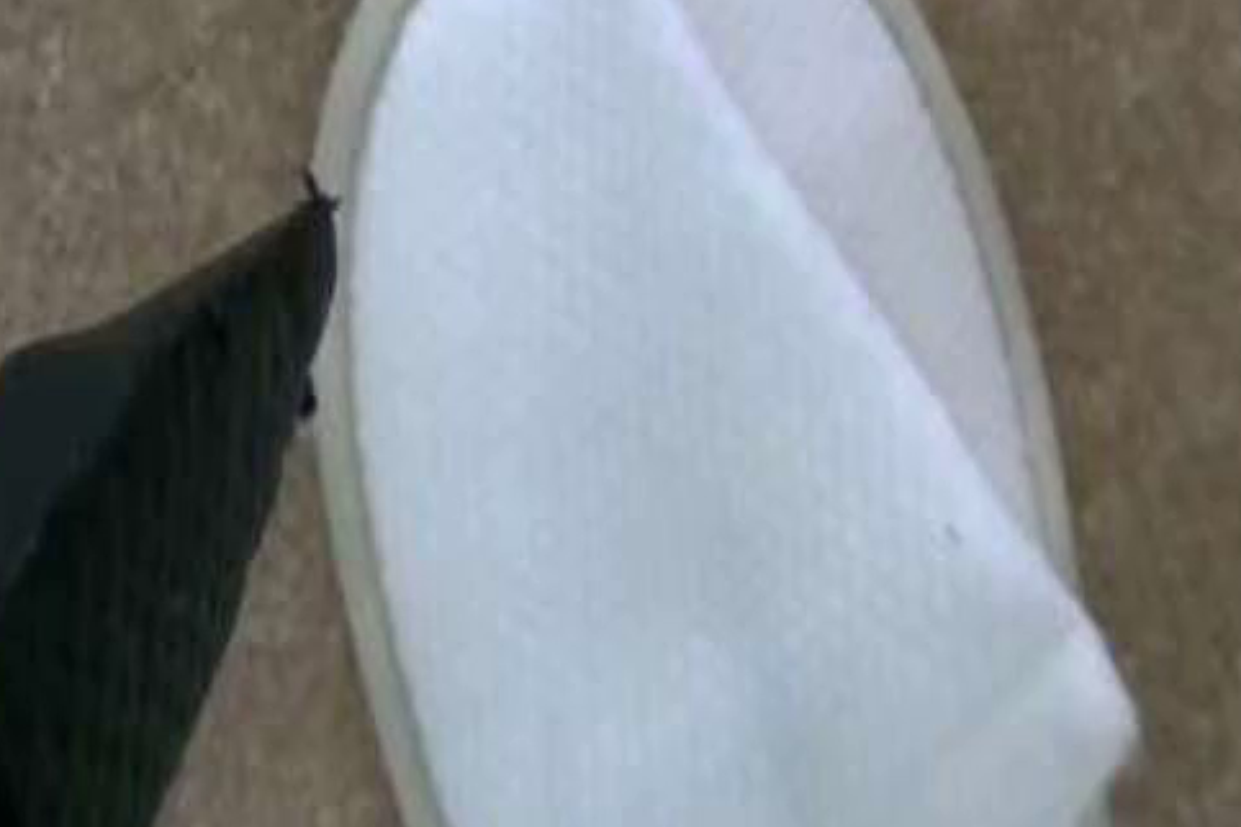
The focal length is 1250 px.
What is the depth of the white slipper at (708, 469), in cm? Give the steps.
Actual size ≈ 12.2 cm
Edge pixels: (340, 563), (1042, 385)
Size in the image = √((1042 − 340)² + (563 − 385)²) = 724 px
Distance = focal length × actual size ÷ size in the image = 1250 × 12.2 ÷ 724 = 21.1 cm
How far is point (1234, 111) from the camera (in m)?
0.236
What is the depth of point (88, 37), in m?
0.213
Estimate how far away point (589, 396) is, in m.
0.209
